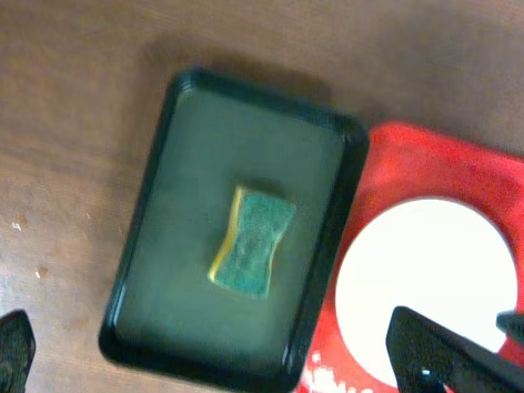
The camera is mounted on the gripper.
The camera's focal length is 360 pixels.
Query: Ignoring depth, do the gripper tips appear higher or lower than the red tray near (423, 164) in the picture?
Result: Lower.
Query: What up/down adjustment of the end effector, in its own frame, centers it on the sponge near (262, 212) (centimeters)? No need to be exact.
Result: Down by 8 cm.
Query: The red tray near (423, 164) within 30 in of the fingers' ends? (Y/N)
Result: Y.
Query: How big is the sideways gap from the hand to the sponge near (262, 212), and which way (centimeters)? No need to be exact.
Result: Right by 5 cm.
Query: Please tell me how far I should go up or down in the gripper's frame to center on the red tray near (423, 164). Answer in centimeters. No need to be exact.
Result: Down by 6 cm.
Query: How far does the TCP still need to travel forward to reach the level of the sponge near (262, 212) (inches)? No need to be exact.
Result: ~9 in.
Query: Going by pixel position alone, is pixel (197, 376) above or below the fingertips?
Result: Below.
